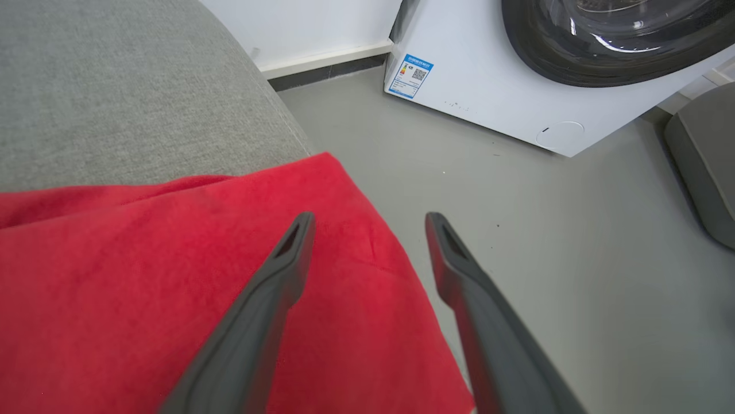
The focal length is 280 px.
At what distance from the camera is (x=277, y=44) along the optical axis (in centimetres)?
56.4

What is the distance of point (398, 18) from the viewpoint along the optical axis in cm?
70.2

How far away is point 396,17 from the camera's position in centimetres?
70.7

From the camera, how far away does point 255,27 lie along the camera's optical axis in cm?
50.5

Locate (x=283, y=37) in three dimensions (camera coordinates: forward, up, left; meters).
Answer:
(0.560, 0.337, 0.167)

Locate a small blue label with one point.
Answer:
(410, 76)

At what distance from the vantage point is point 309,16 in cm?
55.0

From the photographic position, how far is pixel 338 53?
68.0 centimetres

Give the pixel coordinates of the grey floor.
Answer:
(546, 229)

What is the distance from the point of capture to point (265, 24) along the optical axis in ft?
1.679

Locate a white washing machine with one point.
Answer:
(488, 74)

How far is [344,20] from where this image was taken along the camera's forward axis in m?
0.610
